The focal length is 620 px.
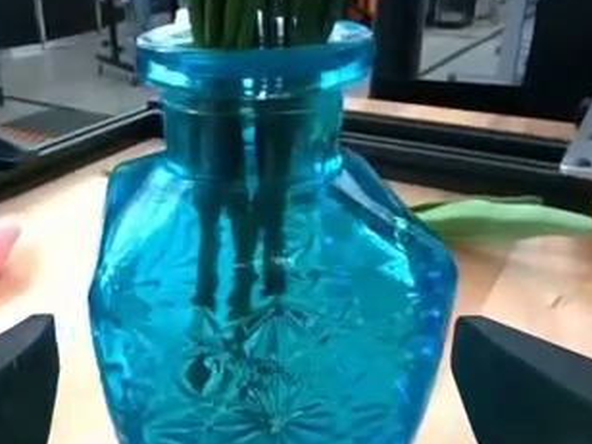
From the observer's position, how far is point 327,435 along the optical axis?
0.128 metres

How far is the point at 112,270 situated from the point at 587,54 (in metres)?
0.676

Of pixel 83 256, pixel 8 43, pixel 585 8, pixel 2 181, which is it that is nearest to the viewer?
pixel 83 256

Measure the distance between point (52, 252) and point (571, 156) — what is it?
0.946ft

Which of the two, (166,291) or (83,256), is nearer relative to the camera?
(166,291)

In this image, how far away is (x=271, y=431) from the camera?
12.4cm

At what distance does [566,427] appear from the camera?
84 mm

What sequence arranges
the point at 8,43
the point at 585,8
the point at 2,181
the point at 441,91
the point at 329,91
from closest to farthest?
1. the point at 329,91
2. the point at 2,181
3. the point at 585,8
4. the point at 441,91
5. the point at 8,43

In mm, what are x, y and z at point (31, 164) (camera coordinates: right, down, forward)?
(-166, -36, 372)

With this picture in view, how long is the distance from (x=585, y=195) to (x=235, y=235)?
11.37 inches

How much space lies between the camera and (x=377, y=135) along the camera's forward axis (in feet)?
1.488

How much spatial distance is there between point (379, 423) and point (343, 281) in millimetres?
33

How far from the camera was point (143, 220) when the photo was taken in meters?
0.121

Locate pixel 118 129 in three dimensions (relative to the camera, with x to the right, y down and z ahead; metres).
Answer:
(-0.132, -0.068, 0.447)

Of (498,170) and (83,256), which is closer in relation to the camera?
(83,256)

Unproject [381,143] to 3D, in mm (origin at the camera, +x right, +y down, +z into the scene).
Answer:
(53, -50, 412)

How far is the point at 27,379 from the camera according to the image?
8.5 cm

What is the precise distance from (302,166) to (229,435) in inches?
2.17

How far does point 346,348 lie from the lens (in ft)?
0.402

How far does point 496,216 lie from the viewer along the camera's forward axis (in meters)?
0.311

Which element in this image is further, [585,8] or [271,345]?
[585,8]

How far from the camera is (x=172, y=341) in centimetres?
11.7

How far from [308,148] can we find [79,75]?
471.9 cm
